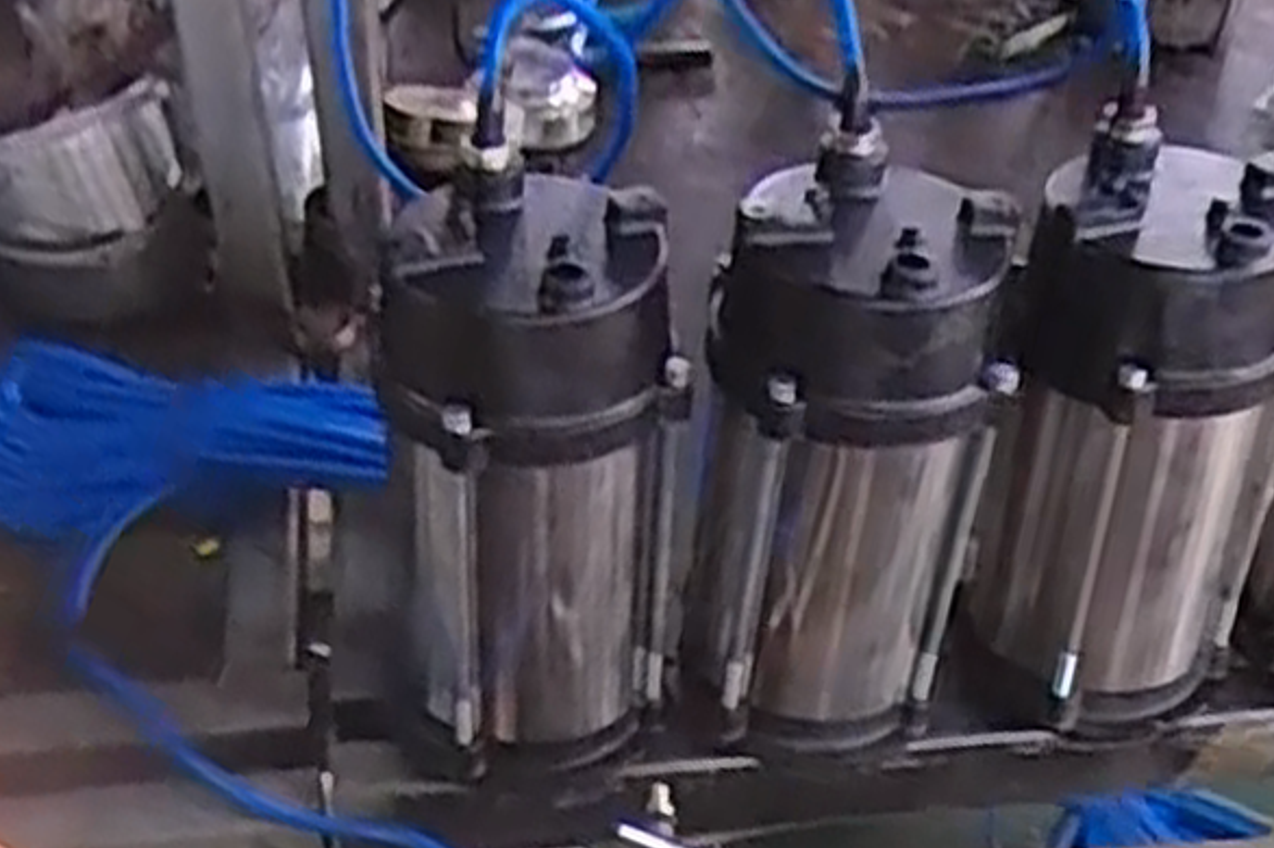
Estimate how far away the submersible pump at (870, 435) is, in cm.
73.4
